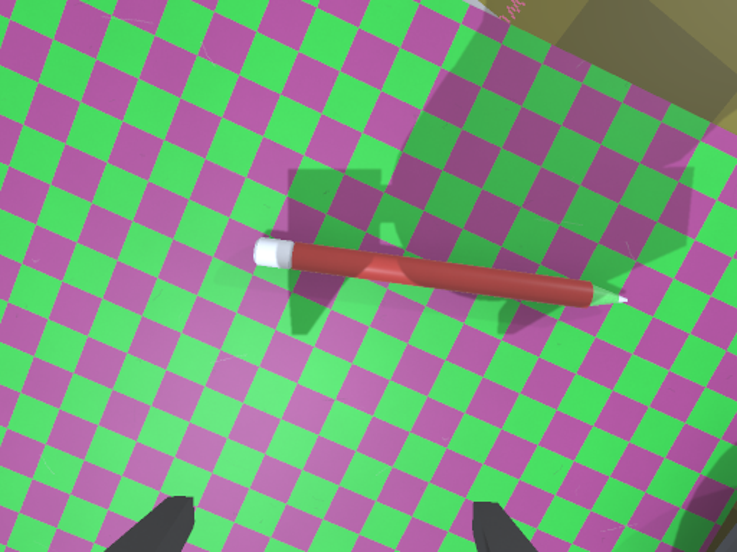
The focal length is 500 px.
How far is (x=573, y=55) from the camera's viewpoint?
0.161 meters

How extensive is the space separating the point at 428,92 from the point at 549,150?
0.144 feet

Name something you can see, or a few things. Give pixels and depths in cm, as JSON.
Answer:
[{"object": "pen", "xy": [431, 273], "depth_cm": 16.1}]

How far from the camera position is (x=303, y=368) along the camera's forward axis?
0.175m

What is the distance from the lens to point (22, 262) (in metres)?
0.170

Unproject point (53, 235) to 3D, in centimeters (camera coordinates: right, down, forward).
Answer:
(-10.6, -1.4, 16.9)

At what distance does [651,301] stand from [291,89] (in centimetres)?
14.0

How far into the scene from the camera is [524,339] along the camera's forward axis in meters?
0.174

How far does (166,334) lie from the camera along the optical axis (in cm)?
17.4

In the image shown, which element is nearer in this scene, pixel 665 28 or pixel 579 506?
pixel 665 28

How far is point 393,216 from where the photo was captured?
16.8 centimetres

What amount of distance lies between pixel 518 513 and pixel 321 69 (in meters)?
0.169

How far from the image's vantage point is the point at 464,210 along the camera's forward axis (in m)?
0.168

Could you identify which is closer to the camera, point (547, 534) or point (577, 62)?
point (577, 62)

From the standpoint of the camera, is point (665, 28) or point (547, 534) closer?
point (665, 28)

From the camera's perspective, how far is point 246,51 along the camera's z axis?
0.161 meters

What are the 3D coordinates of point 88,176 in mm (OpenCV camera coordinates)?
(-92, -33, 166)

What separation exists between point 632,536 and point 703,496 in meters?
0.029
